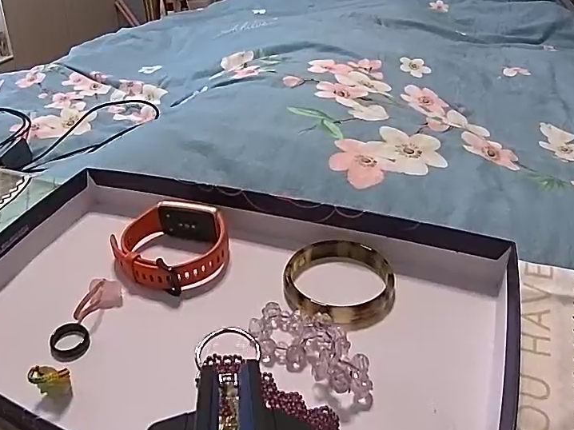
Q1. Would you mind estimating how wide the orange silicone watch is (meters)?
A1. 0.068

